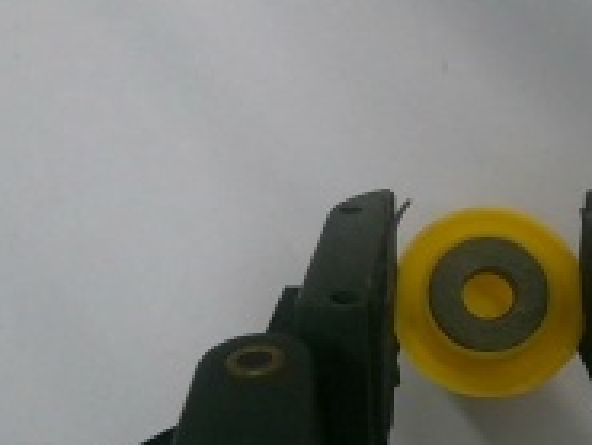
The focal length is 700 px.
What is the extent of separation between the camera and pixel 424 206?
5.47 inches

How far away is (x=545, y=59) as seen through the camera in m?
0.142

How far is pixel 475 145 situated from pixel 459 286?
61mm

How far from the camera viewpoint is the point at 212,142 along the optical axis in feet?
0.509

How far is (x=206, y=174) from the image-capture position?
0.153 meters

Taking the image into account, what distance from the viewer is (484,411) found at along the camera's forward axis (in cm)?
12.4

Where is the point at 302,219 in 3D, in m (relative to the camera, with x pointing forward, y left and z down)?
(0.145, -0.002, -0.001)

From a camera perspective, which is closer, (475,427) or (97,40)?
(475,427)

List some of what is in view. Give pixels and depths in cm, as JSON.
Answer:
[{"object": "small yellow wheel", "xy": [491, 299], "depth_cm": 8.7}]

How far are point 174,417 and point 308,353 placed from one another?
0.074 metres

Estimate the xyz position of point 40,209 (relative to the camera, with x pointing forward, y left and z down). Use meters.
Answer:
(0.159, 0.052, -0.003)

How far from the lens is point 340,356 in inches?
2.90

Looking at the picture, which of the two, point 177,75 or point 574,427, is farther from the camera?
point 177,75

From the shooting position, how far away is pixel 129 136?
0.160m

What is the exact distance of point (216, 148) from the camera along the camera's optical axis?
0.154 metres

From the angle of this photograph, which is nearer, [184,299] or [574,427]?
[574,427]

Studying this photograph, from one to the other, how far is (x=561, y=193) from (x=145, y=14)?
10.3 cm

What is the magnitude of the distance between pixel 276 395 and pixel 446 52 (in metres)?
0.103
